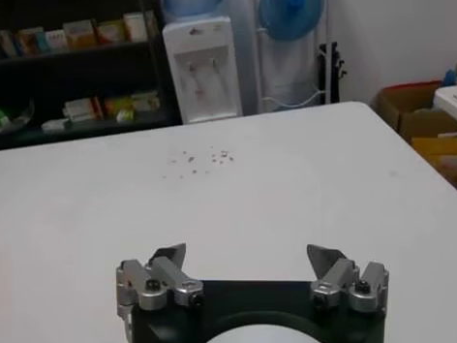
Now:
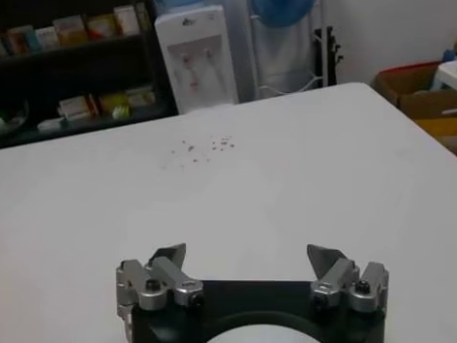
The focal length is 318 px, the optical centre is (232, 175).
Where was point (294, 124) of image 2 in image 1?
[293, 140]
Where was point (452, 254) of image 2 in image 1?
[436, 278]
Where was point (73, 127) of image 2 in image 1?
[76, 129]
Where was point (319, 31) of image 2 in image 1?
[323, 46]
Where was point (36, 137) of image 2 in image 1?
[40, 137]
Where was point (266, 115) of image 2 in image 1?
[266, 130]
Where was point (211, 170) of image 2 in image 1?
[209, 182]
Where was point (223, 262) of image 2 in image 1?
[215, 274]
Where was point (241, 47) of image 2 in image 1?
[247, 58]
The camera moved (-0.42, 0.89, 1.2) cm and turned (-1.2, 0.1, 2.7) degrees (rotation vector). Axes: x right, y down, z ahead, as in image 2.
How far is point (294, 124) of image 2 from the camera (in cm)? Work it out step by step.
In image 1: (293, 140)
Lens distortion: small
Corrected for the turn = (293, 140) rotated by (1.2, -0.1, -2.7) degrees = (291, 130)
Shift in y = 130 − 124 = 6 px, too small to triangulate
Estimated depth ≈ 52.0 cm
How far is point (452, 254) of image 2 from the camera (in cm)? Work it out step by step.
In image 1: (436, 278)
Lens distortion: small
Corrected for the turn = (436, 278) rotated by (1.2, -0.1, -2.7) degrees = (438, 261)
Shift in x = 438 − 452 = -14 px
Pixels from centre = 438 − 232 = 206 px
Depth = (focal length × move right − pixels from centre × move ahead) / shift = (318 × (-0.42) − 206 × 1.2) / (-14) = (-133.56 − 247.2) / (-14) = -380.76 / (-14) = 27.2 cm
